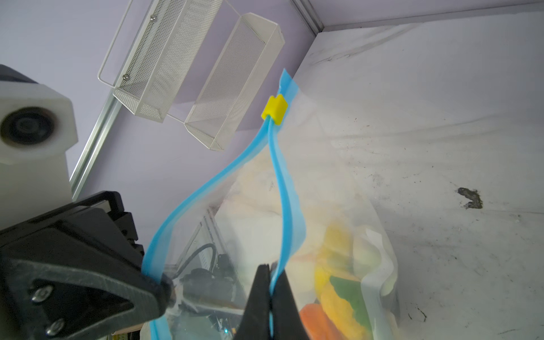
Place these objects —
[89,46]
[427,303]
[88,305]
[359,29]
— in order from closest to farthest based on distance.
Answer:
[88,305] → [427,303] → [89,46] → [359,29]

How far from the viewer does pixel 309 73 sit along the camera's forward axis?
0.592m

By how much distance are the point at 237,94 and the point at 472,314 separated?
24.50 inches

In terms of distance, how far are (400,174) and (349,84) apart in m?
0.247

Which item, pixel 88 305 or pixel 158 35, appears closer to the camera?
pixel 88 305

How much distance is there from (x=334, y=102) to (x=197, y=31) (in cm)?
34.5

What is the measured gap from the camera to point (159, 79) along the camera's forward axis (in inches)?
14.78

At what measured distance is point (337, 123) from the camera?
461mm

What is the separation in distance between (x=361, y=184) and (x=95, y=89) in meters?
0.623

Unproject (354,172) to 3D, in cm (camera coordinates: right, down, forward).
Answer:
(17.6, 1.6, 39.3)

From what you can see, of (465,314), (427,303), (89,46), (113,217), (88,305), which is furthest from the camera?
(89,46)

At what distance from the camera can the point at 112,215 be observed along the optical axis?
159 millimetres

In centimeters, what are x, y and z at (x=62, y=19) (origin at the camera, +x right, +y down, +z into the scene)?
(-41.3, -27.1, 37.9)

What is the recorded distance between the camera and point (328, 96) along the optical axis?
509 millimetres

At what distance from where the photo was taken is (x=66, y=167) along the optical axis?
0.414 feet

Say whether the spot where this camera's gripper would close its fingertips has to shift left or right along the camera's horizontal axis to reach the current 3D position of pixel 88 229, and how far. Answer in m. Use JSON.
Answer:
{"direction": "left", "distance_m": 0.105}

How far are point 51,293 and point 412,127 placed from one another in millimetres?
463

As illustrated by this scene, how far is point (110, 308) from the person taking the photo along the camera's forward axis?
0.108 meters

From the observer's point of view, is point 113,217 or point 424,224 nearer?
point 113,217

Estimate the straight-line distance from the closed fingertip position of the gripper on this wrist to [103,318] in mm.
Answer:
92

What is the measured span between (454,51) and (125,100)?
2.115 ft

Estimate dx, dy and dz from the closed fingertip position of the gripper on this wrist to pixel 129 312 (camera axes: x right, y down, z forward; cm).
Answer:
(-7.0, 2.1, 0.3)

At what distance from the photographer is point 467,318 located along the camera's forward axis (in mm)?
233

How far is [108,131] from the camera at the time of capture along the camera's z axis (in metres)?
0.475

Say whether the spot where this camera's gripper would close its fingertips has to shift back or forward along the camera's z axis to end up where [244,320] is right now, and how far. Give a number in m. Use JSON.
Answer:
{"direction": "back", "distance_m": 0.033}

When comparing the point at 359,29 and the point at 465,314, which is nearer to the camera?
the point at 465,314

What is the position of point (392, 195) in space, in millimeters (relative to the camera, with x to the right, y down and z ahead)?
(216, 52, 331)
